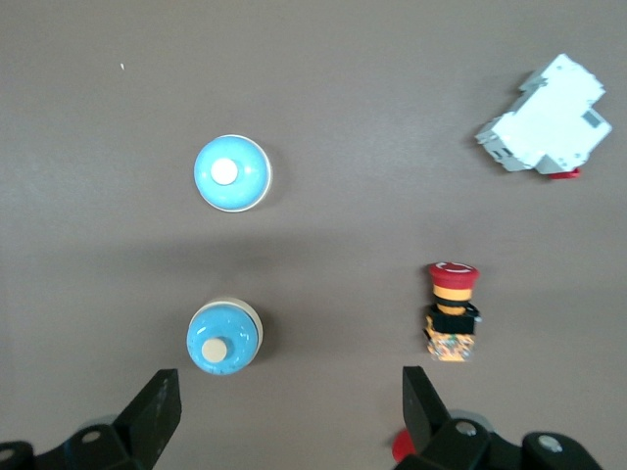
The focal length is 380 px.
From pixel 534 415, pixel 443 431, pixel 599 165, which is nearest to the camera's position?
pixel 443 431

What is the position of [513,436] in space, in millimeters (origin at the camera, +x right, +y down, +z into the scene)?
(179, 181, 339)

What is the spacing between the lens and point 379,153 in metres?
0.318

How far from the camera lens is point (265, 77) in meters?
0.315

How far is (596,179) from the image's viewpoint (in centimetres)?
31.3

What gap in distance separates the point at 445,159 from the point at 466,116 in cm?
3.9

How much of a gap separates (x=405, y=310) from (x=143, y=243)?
0.237 meters

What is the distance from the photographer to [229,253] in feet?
1.087

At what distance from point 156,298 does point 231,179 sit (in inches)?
5.42

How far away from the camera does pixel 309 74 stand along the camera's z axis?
313 millimetres

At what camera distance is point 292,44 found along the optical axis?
31.1 centimetres

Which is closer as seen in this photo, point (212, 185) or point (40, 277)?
point (212, 185)

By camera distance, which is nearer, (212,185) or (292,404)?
(212,185)

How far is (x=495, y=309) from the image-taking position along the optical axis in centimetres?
32.8

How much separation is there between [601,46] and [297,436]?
420 millimetres

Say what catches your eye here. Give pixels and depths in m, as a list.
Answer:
- red-yellow stop button [452, 313]: 0.305 m
- white breaker [543, 117]: 0.279 m

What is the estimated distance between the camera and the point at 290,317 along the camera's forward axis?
335mm

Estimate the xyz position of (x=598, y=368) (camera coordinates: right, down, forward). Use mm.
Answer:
(248, 116, 330)
